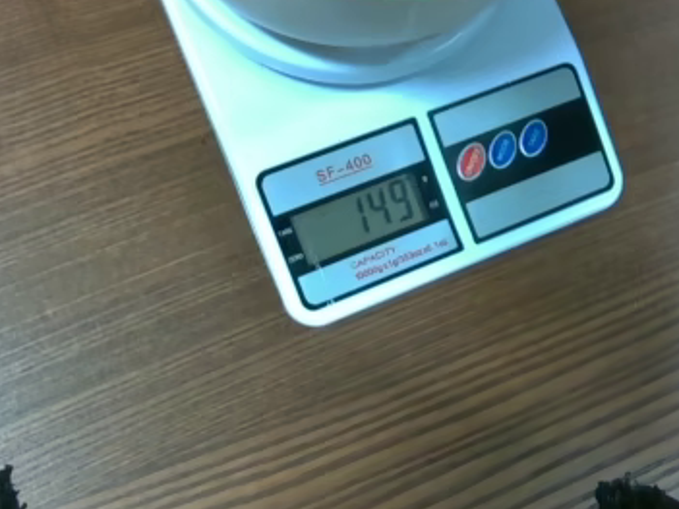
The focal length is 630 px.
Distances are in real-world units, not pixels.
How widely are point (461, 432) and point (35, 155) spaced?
20.2cm

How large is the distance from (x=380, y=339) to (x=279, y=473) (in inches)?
2.59

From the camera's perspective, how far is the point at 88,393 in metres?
0.23

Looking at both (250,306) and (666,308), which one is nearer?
(250,306)

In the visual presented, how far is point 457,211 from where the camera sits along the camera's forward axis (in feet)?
0.82

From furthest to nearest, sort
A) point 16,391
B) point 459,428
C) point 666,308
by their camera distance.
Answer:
point 666,308 > point 459,428 > point 16,391

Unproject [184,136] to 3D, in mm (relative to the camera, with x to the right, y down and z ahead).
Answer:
(-63, -47, 255)

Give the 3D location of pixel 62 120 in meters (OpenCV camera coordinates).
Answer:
(-0.110, -0.053, 0.249)

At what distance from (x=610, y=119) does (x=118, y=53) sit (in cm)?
21.4

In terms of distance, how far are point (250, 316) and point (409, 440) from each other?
0.264ft

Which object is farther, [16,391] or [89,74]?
[89,74]

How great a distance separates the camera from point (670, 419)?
268 mm

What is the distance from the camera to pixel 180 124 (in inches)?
10.07

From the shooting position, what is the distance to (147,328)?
24.1cm

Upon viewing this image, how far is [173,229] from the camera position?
24.8 cm

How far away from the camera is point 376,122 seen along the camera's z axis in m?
0.24

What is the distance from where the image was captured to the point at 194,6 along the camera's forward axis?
0.23 metres

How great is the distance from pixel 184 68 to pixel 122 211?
6.5 centimetres

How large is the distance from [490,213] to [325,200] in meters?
0.07

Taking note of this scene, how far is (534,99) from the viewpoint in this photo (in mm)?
258

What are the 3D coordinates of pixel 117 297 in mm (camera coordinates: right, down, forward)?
(-86, 17, 241)

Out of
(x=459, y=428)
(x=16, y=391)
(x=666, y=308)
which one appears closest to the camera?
(x=16, y=391)
